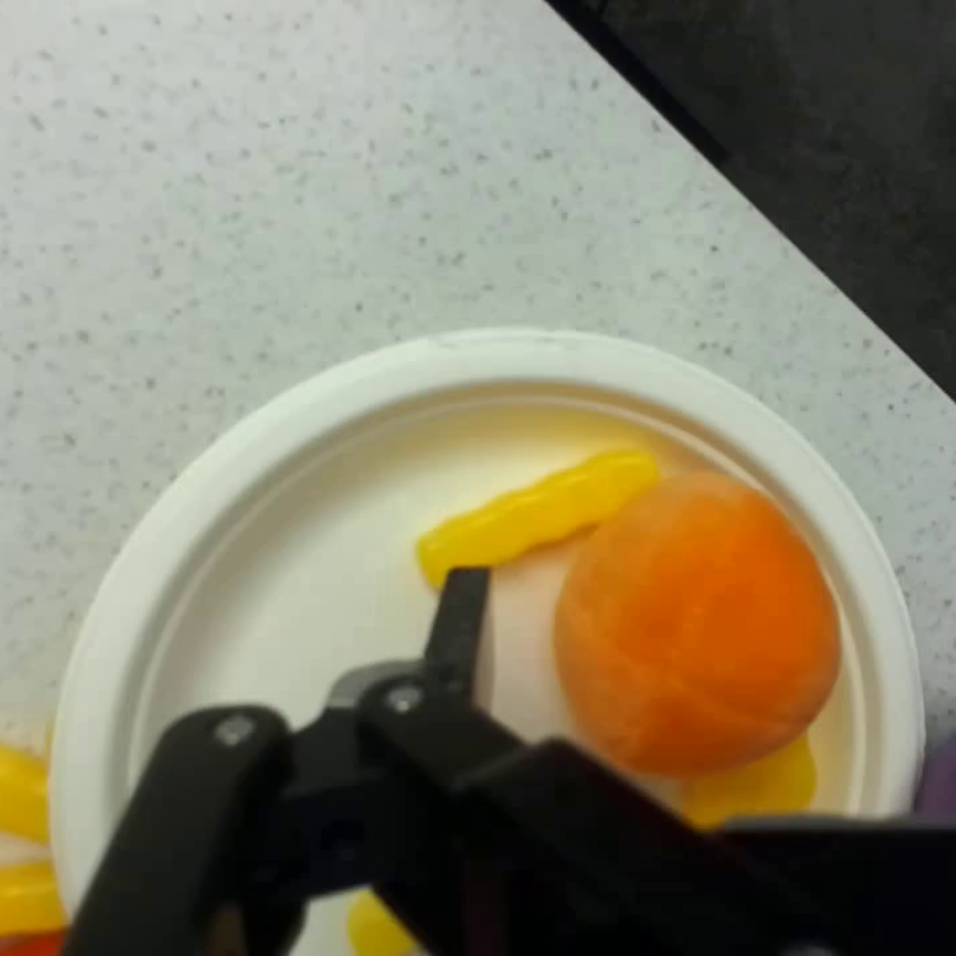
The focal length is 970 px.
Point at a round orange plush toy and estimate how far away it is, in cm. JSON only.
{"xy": [693, 612], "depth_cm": 16.1}
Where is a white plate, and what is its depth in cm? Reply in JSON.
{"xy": [263, 595], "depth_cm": 18.9}
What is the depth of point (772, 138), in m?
1.129
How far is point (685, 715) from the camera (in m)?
0.161
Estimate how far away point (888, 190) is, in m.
1.162
